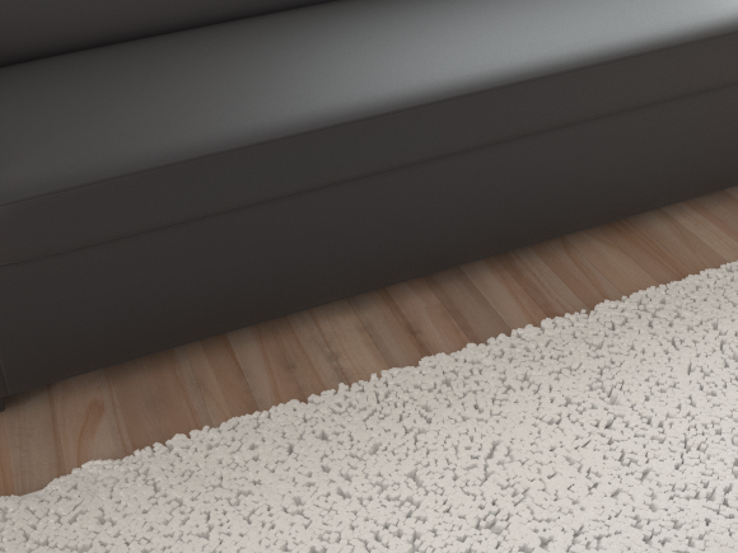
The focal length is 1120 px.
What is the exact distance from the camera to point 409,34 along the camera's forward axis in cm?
231

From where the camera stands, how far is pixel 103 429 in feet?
6.94

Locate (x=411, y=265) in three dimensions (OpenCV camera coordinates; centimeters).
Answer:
(9, -2, 229)

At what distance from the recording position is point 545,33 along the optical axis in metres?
2.27

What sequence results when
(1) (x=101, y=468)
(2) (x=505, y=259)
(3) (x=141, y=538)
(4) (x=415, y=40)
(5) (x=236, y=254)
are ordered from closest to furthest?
(3) (x=141, y=538)
(1) (x=101, y=468)
(5) (x=236, y=254)
(4) (x=415, y=40)
(2) (x=505, y=259)

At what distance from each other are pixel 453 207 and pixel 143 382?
0.68m

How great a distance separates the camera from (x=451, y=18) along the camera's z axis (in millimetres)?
2376

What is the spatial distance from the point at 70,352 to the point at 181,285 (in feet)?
0.75

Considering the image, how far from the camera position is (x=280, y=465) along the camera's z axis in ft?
6.37

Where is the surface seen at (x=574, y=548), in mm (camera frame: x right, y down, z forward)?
(308, 400, 1749)

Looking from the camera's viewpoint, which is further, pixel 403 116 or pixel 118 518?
pixel 403 116

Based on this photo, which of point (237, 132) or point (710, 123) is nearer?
point (237, 132)

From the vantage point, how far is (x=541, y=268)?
7.90ft

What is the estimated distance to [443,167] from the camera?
2.20 metres

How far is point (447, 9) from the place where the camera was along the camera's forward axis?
2.42 m

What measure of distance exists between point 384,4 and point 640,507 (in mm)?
1242

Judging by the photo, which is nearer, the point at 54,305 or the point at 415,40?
the point at 54,305

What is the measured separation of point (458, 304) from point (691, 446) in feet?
1.97

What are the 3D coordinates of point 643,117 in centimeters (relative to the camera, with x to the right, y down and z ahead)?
(58, -33, 231)

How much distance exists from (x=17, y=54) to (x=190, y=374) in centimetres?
77

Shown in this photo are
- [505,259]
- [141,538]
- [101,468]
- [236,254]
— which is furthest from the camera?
[505,259]

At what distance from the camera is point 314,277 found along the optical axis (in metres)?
2.22

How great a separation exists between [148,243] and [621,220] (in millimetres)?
1084
